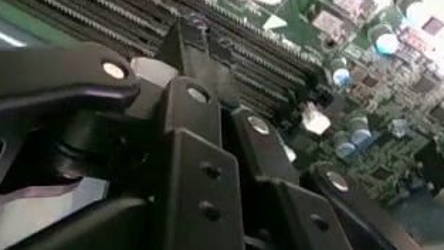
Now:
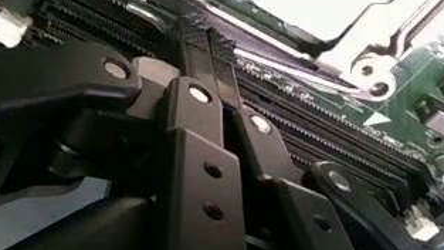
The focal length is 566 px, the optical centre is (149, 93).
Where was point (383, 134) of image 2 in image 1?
[282, 37]
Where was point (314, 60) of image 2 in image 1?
out of view
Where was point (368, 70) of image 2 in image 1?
out of view
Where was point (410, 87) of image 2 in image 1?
out of view
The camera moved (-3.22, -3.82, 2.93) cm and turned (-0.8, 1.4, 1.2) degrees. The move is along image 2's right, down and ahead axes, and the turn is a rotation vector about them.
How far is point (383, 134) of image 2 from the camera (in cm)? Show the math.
Same point in image 1: (282, 37)
Lens distortion: small
Corrected for the turn = (282, 37) rotated by (0.8, -1.4, -1.2) degrees = (266, 27)
Disparity in x = 266 − 383 = -117 px
Pixels from centre = 266 − 149 = 117 px
Depth = (focal length × move right − pixels from centre × move ahead) ÷ disparity = (566 × (-3.22) − 117 × 2.93) ÷ (-117) = (-1822.52 − 342.81) ÷ (-117) = -2165.33 ÷ (-117) = 18.5 cm
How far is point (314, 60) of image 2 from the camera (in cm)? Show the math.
Same point in image 1: out of view, so can't triangulate
Depth ≈ 16.0 cm
